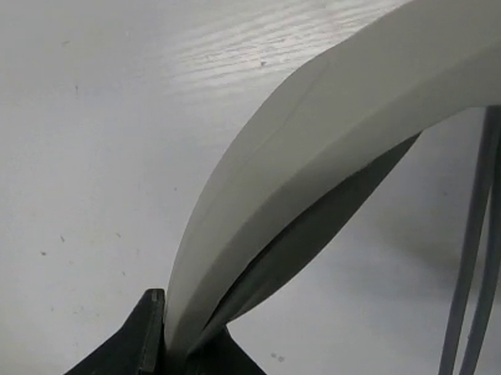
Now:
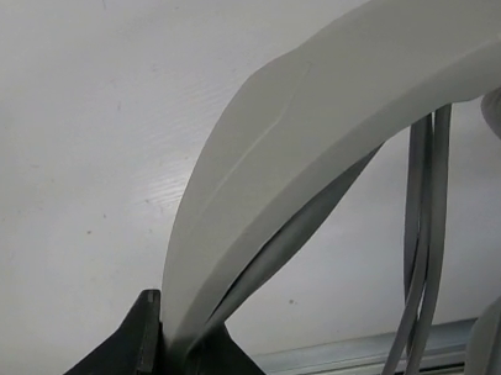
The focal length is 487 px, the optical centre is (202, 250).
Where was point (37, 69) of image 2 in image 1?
out of view
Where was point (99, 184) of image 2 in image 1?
[52, 193]
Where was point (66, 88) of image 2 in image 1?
out of view
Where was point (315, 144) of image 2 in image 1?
moved
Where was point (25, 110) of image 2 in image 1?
out of view
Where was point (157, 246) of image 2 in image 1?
[130, 291]
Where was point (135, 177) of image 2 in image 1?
[100, 195]
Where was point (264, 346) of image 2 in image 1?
out of view
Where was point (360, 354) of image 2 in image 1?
out of view
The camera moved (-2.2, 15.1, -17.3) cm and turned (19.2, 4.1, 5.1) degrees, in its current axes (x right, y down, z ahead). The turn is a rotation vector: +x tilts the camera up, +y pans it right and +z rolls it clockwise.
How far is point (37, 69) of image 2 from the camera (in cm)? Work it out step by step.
In image 1: out of view, so can't triangulate
Estimated depth ~ 50.2 cm
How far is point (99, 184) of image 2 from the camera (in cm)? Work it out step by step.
In image 1: (52, 193)
Lens distortion: small
With the camera's turn undone = (52, 193) rotated by (-19.2, -4.1, -5.1) degrees = (12, 375)
Disparity in y = 375 - 184 = 191 px
Pixels from centre = 375 - 250 = 125 px
Depth = (focal length * move down - pixels from centre * move ahead) / disparity = (487 * 15.1 - 125 * (-17.3)) / 191 = (7353.7 - (-2162.5)) / 191 = 9516.2 / 191 = 49.8 cm
